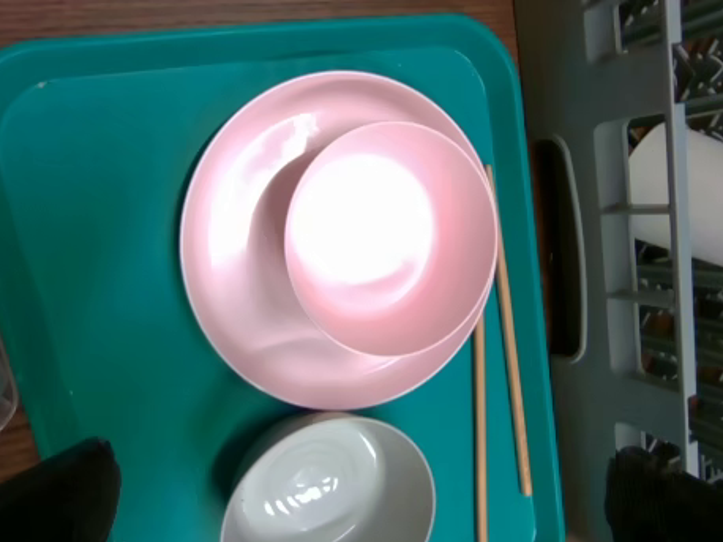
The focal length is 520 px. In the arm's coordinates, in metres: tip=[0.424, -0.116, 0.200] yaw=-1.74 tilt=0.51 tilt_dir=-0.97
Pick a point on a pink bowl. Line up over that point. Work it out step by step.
Pink bowl: pixel (392, 210)
Spot straight below the gripper: (227, 312)
Gap right in the picture ≈ 0.094 m
Gap up in the picture ≈ 0.055 m
Picture right, in the arm's axes = (cos(yaw), sin(yaw)) = (cos(-1.74), sin(-1.74)) = (-0.168, -0.986)
Picture up, in the arm's axes = (-sin(yaw), cos(yaw)) = (0.986, -0.168)
Move = gap right * picture right + gap up * picture up = 0.094 * (-0.168, -0.986) + 0.055 * (0.986, -0.168) = (0.038, -0.102) m
New position = tip + move = (0.424, -0.116) + (0.038, -0.102) = (0.462, -0.218) m
Length of the move = sqrt(0.038^2 + (-0.102)^2) = 0.109 m
Lined up to begin with (within 0.02 m)? 0.109 >= 0.02, so no
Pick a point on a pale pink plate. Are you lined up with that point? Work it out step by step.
Pale pink plate: pixel (265, 338)
Spot straight below the gripper: (227, 312)
Gap right in the picture ≈ 0.020 m
Gap up in the picture ≈ -0.016 m
Picture right, in the arm's axes = (cos(yaw), sin(yaw)) = (cos(-1.74), sin(-1.74)) = (-0.168, -0.986)
Picture up, in the arm's axes = (-sin(yaw), cos(yaw)) = (0.986, -0.168)
Move = gap right * picture right + gap up * picture up = 0.020 * (-0.168, -0.986) + (-0.016) * (0.986, -0.168) = (-0.019, -0.017) m
New position = tip + move = (0.424, -0.116) + (-0.019, -0.017) = (0.405, -0.133) m
Length of the move = sqrt((-0.019)^2 + (-0.017)^2) = 0.025 m
Lined up (within 0.02 m)? 0.025 >= 0.02, so no
